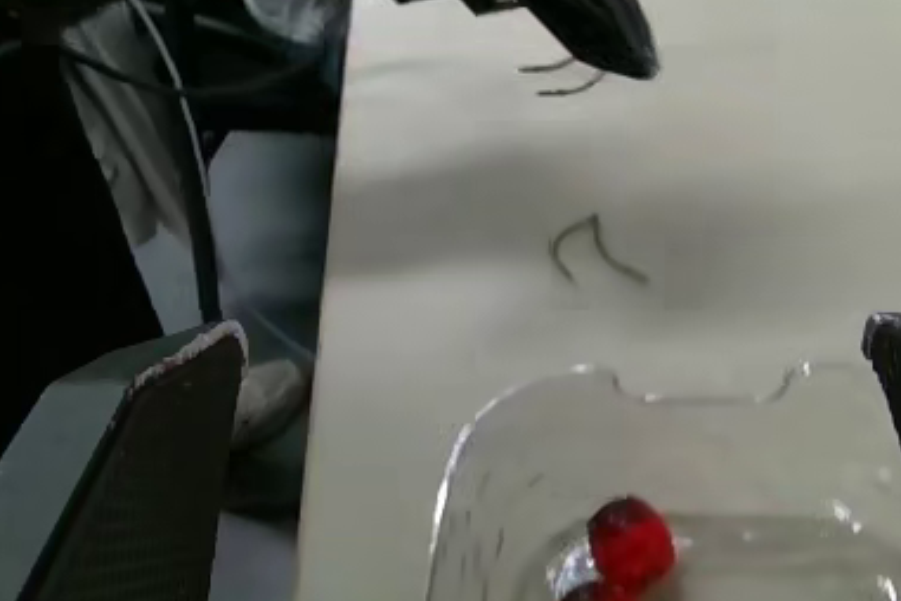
Prompt: open gripper how much for the red cherry at column 630, row 538? Report lengths in millimetres. Just the number.
Response: 27

Prompt: How far is the red cherry at column 630, row 538 from me, looking through this camera? Report lengths in millimetres. Just the number.
Response: 317

